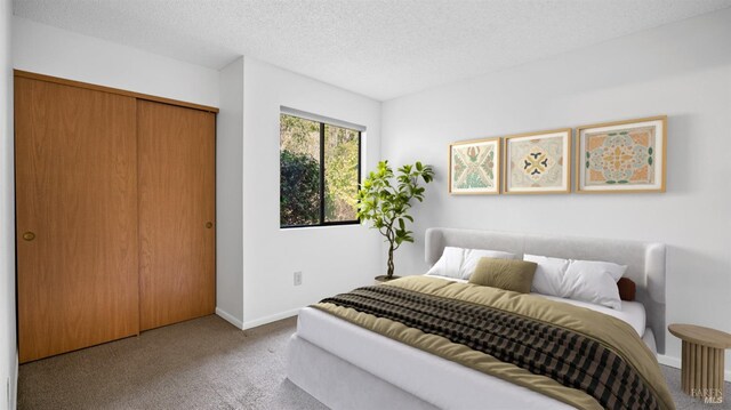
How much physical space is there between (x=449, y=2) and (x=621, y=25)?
145 centimetres

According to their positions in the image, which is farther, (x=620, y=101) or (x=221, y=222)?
(x=221, y=222)

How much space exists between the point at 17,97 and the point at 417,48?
3195 millimetres

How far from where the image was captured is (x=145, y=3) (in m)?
2.40

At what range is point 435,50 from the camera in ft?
10.1

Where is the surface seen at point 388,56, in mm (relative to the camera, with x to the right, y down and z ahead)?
(224, -1420, 3209)

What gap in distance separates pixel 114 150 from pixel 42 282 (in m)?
1.19

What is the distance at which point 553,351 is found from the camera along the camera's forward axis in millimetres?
1594

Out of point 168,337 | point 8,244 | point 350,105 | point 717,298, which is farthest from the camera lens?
point 350,105

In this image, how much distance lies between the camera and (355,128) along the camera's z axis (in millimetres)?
4402

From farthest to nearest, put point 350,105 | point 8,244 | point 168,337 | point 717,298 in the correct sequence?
point 350,105
point 168,337
point 717,298
point 8,244

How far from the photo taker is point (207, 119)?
3584mm

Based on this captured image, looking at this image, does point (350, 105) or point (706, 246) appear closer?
point (706, 246)

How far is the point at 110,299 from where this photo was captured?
9.73ft

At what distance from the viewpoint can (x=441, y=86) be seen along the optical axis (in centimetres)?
401

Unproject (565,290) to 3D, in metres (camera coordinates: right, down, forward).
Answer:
(1.55, 0.66, 2.60)

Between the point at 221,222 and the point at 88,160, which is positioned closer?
the point at 88,160

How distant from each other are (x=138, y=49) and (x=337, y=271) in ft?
10.0

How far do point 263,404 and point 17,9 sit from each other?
331 centimetres

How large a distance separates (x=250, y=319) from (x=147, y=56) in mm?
2698

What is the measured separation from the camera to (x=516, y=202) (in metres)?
3.42

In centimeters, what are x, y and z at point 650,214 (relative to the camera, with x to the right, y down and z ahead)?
(228, 7, 268)

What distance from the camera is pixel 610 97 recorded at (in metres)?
2.86
